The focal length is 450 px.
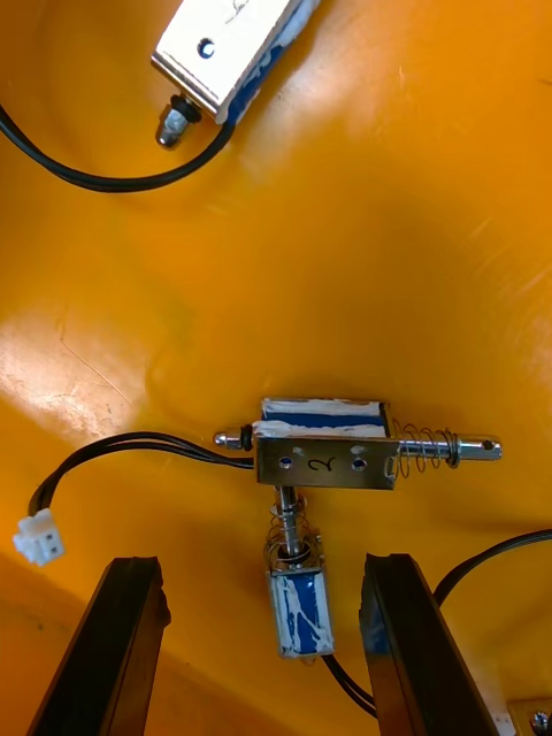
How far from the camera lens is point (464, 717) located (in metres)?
0.066

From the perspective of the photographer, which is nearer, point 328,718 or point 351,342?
point 351,342

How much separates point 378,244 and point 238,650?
13.0cm

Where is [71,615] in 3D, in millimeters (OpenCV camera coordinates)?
(-60, 80, 139)

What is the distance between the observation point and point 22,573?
13.8 cm

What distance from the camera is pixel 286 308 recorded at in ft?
0.326

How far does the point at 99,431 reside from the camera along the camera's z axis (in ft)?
0.383

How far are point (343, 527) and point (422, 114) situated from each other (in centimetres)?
9.8

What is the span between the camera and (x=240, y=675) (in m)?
0.147

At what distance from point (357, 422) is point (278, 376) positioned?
0.021m

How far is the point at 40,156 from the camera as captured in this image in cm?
7.9

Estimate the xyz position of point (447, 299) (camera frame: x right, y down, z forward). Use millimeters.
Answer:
(39, -12, 95)

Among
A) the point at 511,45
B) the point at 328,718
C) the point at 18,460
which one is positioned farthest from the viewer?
the point at 328,718

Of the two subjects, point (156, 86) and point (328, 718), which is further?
point (328, 718)

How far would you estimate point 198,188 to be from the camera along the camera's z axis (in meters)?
0.092

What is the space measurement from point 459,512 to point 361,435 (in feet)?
0.142

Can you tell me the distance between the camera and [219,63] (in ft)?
0.227

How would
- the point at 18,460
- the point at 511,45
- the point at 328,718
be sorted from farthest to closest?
the point at 328,718 → the point at 18,460 → the point at 511,45

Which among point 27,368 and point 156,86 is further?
point 27,368

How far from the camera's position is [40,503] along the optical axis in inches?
3.23

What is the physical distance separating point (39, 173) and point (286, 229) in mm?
53

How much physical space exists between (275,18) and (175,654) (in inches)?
6.72

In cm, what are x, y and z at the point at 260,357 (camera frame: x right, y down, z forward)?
(-0.1, 0.0, 10.4)
